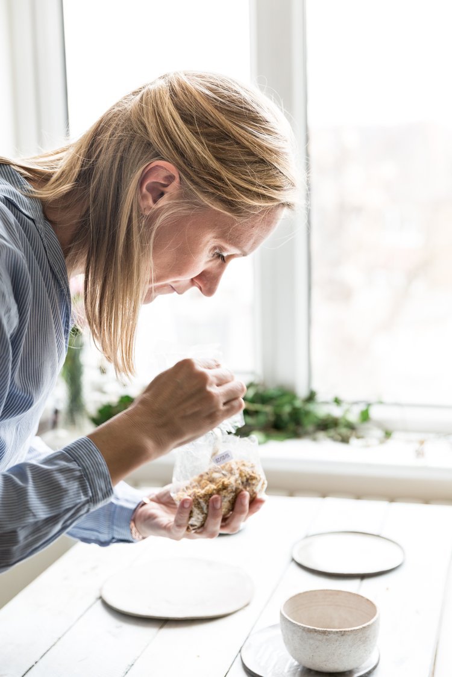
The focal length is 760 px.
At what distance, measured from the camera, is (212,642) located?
109 centimetres

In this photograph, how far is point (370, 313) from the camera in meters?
2.24

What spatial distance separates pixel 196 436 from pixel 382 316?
53.9 inches

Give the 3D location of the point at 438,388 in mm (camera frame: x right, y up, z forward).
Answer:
(618, -145, 2221)

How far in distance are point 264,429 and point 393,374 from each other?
1.36ft

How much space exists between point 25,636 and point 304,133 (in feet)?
5.15

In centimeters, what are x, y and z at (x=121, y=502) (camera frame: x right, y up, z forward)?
(-17, -27, 128)

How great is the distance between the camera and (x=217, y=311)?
238 cm

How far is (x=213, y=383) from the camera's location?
985 millimetres

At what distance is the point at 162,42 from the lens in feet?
7.32

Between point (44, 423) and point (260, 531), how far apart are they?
0.97 meters

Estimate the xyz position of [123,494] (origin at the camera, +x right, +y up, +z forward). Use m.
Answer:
(-0.17, -0.27, 1.30)

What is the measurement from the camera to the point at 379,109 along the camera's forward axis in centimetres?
213

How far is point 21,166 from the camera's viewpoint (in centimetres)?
109

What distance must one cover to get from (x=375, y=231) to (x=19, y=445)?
4.64 ft

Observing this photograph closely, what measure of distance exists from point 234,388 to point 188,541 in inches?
23.4

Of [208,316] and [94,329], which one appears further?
[208,316]

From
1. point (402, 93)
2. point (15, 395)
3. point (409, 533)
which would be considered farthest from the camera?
point (402, 93)

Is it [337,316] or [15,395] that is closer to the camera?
[15,395]

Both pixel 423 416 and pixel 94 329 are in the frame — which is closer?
pixel 94 329

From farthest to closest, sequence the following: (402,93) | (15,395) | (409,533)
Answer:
(402,93) → (409,533) → (15,395)

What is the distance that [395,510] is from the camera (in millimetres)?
1633

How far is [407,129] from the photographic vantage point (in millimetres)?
2121
